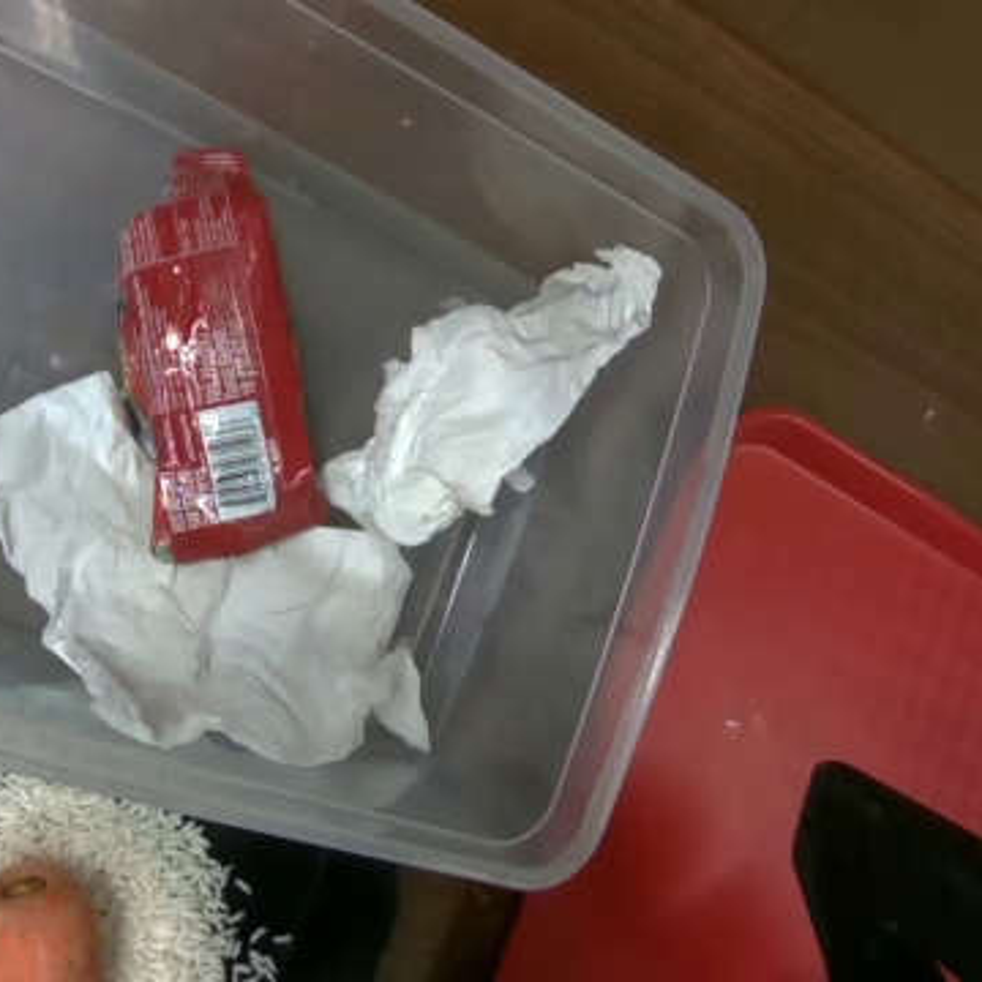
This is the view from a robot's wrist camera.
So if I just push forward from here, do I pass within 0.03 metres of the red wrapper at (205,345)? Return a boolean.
false

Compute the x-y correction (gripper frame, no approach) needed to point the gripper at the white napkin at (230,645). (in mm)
left 42 millimetres, then down 82 millimetres

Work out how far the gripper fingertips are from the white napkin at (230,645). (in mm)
171 millimetres

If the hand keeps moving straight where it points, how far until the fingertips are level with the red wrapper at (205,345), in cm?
17.1 centimetres

